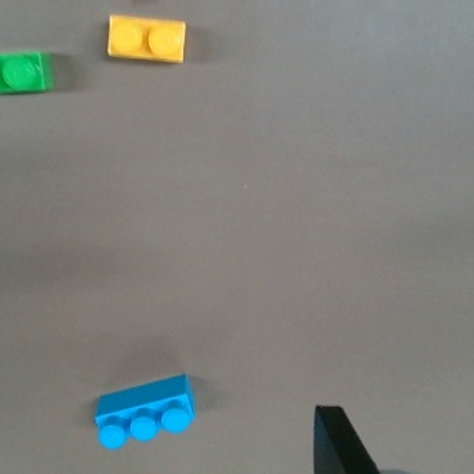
Q1. How far does the blue brick lie from the point of view of this shot? In metres, please.
A1. The depth is 0.539 m.

Q2. Would a ruler show the blue brick as wider than 0.1 m? (yes/no)
A2. no

Q3. Longest visible extent of the blue brick? In metres, please.
A3. Roughly 0.099 m.

